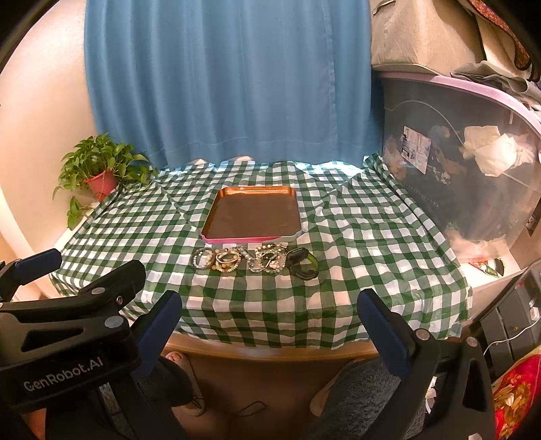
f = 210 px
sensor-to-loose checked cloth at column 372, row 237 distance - 19.0 in
